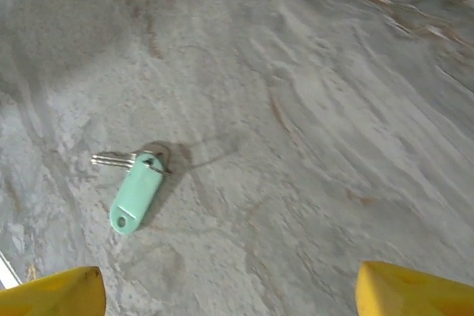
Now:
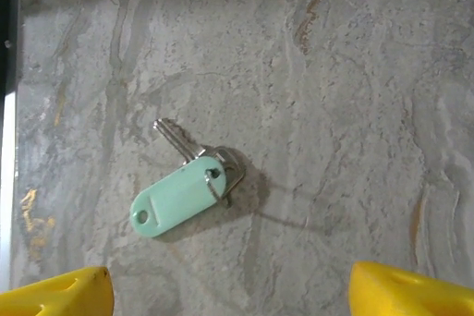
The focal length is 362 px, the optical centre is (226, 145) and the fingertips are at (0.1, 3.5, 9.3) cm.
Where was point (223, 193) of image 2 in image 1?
[163, 169]
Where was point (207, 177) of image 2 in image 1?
[147, 165]
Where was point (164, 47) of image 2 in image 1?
[68, 110]
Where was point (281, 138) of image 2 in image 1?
[177, 116]
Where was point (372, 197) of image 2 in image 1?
[247, 113]
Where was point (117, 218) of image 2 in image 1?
[105, 236]
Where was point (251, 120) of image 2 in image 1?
[154, 117]
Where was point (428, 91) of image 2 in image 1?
[241, 37]
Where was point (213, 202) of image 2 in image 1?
[161, 178]
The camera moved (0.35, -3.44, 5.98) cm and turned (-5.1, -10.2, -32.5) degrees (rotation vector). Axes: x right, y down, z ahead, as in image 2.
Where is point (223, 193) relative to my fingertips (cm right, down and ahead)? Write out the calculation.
Match in image 1: (163, 169)
Lens distortion: small
Corrected for the turn = (163, 169) rotated by (5.1, 10.2, 32.5) degrees = (231, 119)
Disparity in y = 119 - 193 = -74 px
Pixels from centre = 119 - 145 = -26 px
Depth = (focal length · move down - pixels from centre · move ahead) / disparity = (362 · (-3.44) - (-26) · 5.98) / (-74) = (-1245.28 - (-155.48)) / (-74) = -1089.8 / (-74) = 14.7 cm
Right of the camera = (x - centre x) · depth / focal length = (223 - 226) · 14.7 / 362 = -0.1 cm
Down from the camera = (y - centre y) · depth / focal length = (193 - 145) · 14.7 / 362 = 1.9 cm
From the fingertips = (right, down, depth) - fingertips = (-0.1, 1.9, 14.7) - (0.1, 3.5, 9.3) = (-0.2, -1.6, 5.4) cm
Between the fingers? no
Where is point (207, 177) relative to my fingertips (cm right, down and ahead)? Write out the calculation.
Match in image 1: (147, 165)
Lens distortion: small
Corrected for the turn = (147, 165) rotated by (5.1, 10.2, 32.5) degrees = (220, 107)
Disparity in y = 107 - 177 = -70 px
Pixels from centre = 107 - 145 = -38 px
Depth = (focal length · move down - pixels from centre · move ahead) / disparity = (362 · (-3.44) - (-38) · 5.98) / (-70) = (-1245.28 - (-227.24)) / (-70) = -1018.04 / (-70) = 14.5 cm
Right of the camera = (x - centre x) · depth / focal length = (207 - 226) · 14.5 / 362 = -0.8 cm
Down from the camera = (y - centre y) · depth / focal length = (177 - 145) · 14.5 / 362 = 1.3 cm
From the fingertips = (right, down, depth) - fingertips = (-0.8, 1.3, 14.5) - (0.1, 3.5, 9.3) = (-0.9, -2.2, 5.2) cm
Between the fingers? no
